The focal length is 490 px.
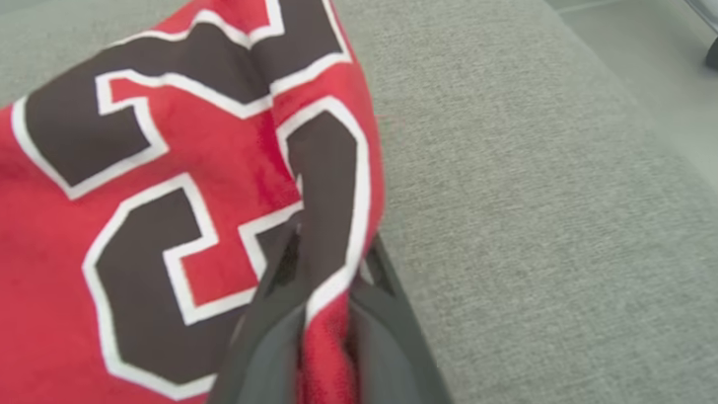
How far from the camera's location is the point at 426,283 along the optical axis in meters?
0.160

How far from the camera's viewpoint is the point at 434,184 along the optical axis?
181 millimetres

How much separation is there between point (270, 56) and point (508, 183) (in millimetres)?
104

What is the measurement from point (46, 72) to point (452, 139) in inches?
7.65

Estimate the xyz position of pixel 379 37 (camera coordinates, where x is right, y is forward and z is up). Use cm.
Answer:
(1.0, 23.5, 8.0)

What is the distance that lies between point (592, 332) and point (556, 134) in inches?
3.01

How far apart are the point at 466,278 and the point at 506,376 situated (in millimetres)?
31

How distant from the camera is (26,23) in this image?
253 mm

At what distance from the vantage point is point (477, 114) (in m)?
0.198

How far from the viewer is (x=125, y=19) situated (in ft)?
0.815

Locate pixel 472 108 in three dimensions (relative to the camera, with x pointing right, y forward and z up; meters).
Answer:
(0.045, 0.201, 0.038)

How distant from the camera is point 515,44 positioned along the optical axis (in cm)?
22.8

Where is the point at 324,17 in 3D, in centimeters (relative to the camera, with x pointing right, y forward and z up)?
(-0.8, 11.1, 4.3)

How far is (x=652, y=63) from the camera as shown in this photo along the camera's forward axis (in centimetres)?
70.8

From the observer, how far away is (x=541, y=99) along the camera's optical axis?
0.202 m

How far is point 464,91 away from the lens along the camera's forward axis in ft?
0.682

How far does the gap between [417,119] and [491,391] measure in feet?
0.345

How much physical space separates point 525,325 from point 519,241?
0.093 ft
